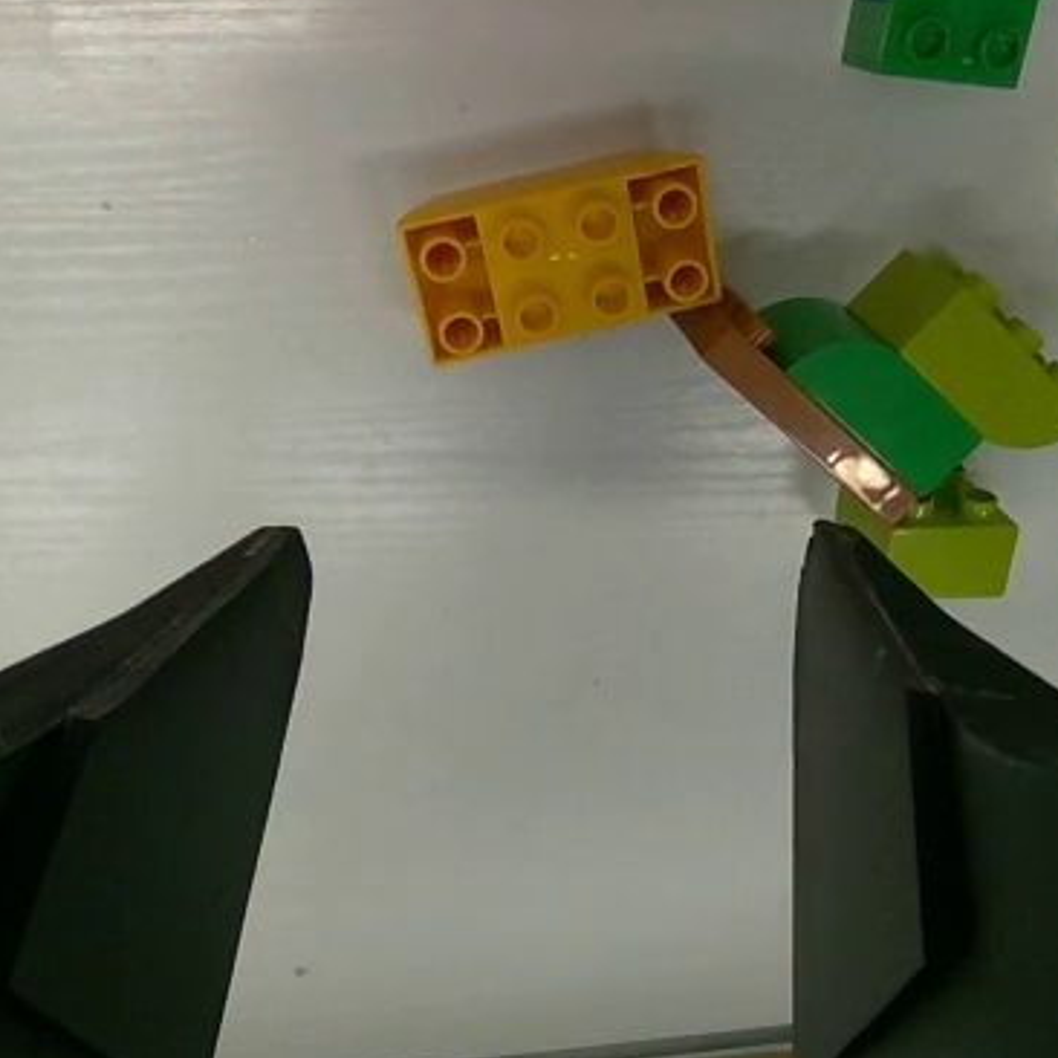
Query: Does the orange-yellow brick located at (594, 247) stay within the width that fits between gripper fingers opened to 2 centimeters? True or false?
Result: false
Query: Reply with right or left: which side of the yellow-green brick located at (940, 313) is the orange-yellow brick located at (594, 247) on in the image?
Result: left
